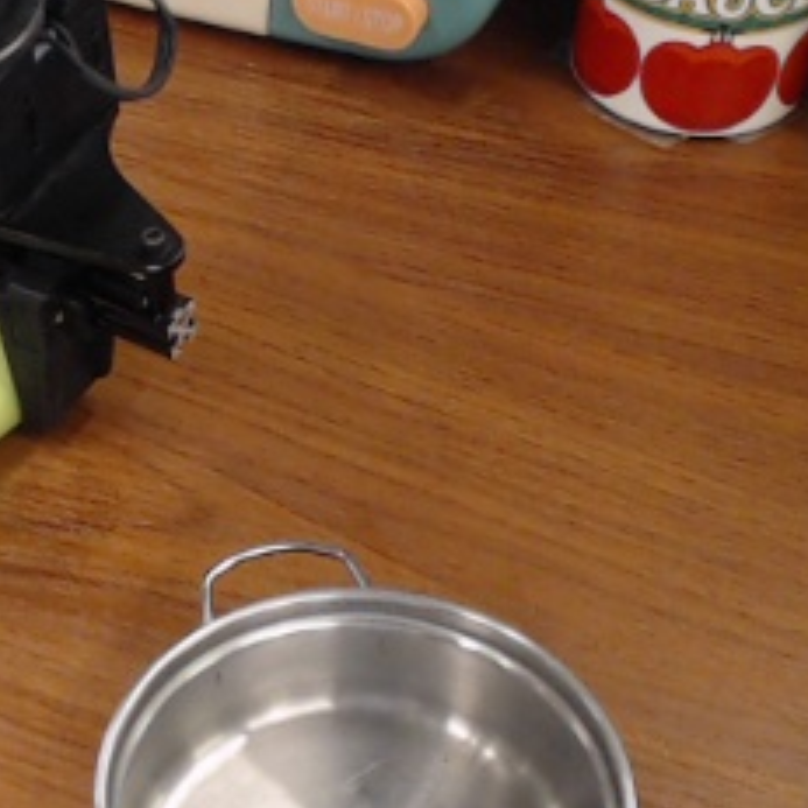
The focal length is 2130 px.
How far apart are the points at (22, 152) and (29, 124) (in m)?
0.006
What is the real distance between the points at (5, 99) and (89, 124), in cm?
3.5
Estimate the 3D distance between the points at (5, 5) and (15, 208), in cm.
4.7
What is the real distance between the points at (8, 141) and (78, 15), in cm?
3.0
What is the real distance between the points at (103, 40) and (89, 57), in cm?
0.5
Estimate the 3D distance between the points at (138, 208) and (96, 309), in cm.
2.6
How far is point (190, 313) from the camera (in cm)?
45.5
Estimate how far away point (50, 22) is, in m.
0.43
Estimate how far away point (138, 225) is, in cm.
44.2
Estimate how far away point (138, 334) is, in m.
0.46
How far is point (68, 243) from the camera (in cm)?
44.1
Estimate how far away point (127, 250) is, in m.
0.44
